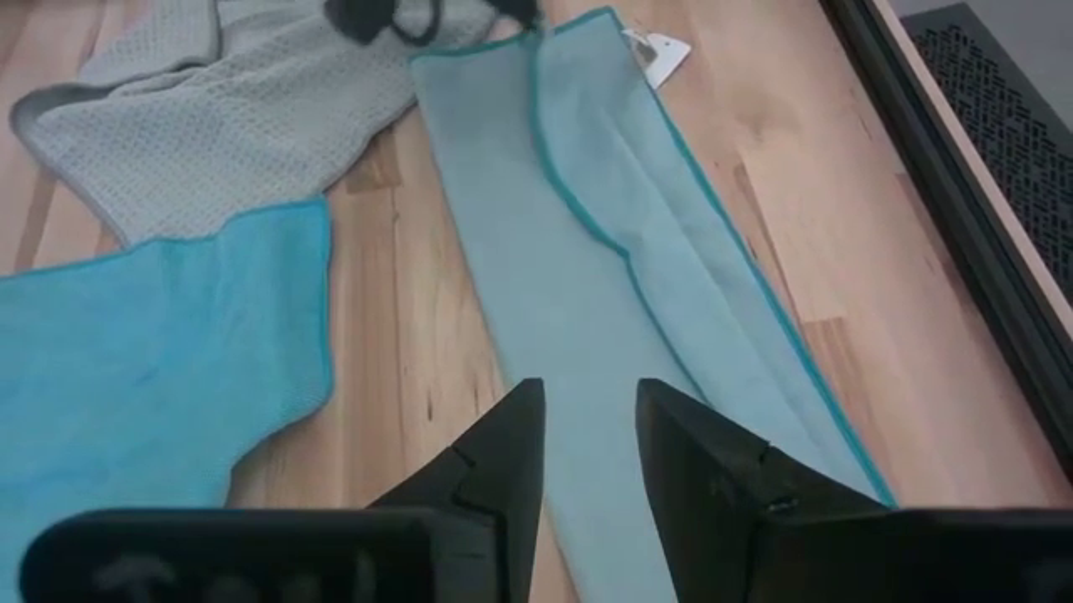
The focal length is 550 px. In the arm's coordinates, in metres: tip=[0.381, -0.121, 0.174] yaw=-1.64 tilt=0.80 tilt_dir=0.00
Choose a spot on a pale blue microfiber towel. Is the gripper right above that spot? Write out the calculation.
Pale blue microfiber towel: pixel (624, 290)
Where the gripper would land: (587, 496)
Gap right in the picture ≈ 0.025 m
Gap up in the picture ≈ 0.115 m
Picture right, in the arm's axes = (cos(yaw), sin(yaw)) = (cos(-1.64), sin(-1.64)) = (-0.069, -0.998)
Picture up, in the arm's axes = (-sin(yaw), cos(yaw)) = (0.998, -0.069)
Move = gap right × picture right + gap up × picture up = 0.025 × (-0.069, -0.998) + 0.115 × (0.998, -0.069) = (0.113, -0.033) m
Target = tip + move = (0.381, -0.121) + (0.113, -0.033) = (0.494, -0.154) m
Length of the move = √(0.113² + (-0.033)²) = 0.118 m
Lined up (within 0.02 m)? 0.118 ≥ 0.02, so no
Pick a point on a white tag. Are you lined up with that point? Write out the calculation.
White tag: pixel (664, 51)
Where the gripper would land: (587, 496)
Gap right in the picture ≈ 0.066 m
Gap up in the picture ≈ 0.303 m
Picture right, in the arm's axes = (cos(yaw), sin(yaw)) = (cos(-1.64), sin(-1.64)) = (-0.069, -0.998)
Picture up, in the arm's axes = (-sin(yaw), cos(yaw)) = (0.998, -0.069)
Move = gap right × picture right + gap up × picture up = 0.066 × (-0.069, -0.998) + 0.303 × (0.998, -0.069) = (0.298, -0.087) m
Target = tip + move = (0.381, -0.121) + (0.298, -0.087) = (0.679, -0.208) m
Length of the move = √(0.298² + (-0.087)²) = 0.310 m
Lined up (within 0.02 m)? 0.310 ≥ 0.02, so no
